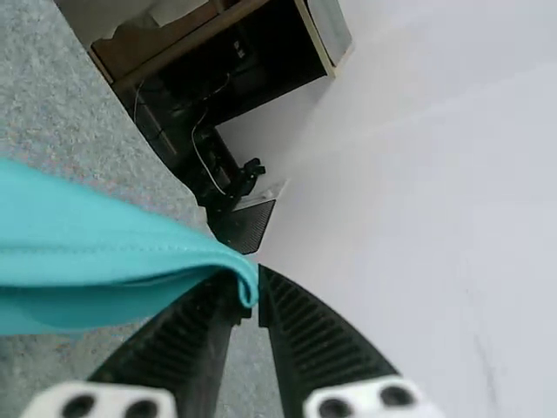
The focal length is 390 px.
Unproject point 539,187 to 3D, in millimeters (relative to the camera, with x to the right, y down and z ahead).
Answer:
(385, -22, 576)

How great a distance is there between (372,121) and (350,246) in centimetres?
36.6

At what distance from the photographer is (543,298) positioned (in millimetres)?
459

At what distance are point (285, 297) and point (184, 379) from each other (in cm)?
3.7

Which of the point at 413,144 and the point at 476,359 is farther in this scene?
the point at 413,144

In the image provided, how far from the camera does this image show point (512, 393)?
1.332ft

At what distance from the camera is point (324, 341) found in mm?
94

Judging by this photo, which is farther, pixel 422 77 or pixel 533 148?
pixel 422 77

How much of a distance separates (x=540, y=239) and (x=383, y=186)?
0.291 metres

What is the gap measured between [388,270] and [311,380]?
0.563m

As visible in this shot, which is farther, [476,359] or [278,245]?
[278,245]

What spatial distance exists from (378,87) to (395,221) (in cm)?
44.8

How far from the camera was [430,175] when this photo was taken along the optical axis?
0.711 meters

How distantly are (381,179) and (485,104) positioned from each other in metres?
0.232

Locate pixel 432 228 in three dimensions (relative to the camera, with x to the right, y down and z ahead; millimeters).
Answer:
(252, 41, 629)

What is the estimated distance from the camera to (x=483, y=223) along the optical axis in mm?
585

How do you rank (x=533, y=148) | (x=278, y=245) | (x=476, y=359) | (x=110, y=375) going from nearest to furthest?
(x=110, y=375)
(x=476, y=359)
(x=533, y=148)
(x=278, y=245)

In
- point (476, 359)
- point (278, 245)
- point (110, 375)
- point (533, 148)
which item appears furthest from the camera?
point (278, 245)

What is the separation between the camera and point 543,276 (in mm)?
478

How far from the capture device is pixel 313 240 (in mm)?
769

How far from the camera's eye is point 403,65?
972 millimetres

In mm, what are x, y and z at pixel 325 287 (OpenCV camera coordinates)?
(87, 141, 658)

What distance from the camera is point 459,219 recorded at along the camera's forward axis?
0.613 metres
